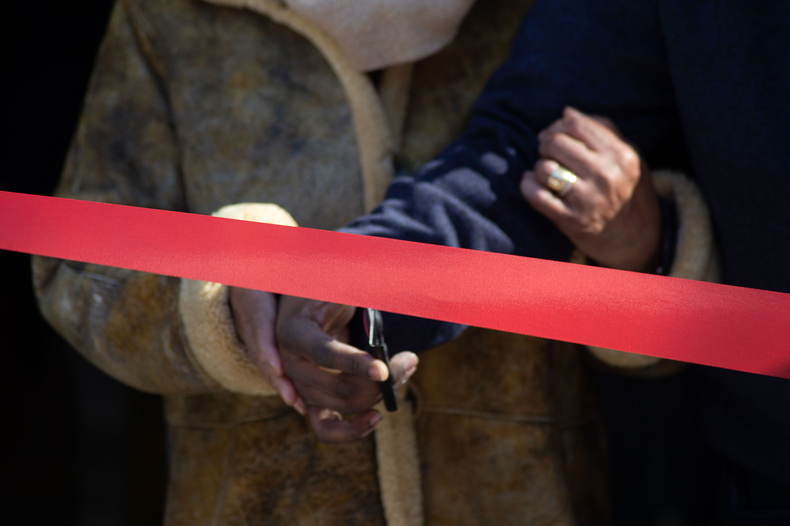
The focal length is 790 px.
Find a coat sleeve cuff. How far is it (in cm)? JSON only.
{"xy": [683, 261], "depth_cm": 55.9}
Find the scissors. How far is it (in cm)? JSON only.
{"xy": [379, 352], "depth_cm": 45.8}
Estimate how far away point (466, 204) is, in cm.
55.0
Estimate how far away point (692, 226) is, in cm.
56.7
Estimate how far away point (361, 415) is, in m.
0.485
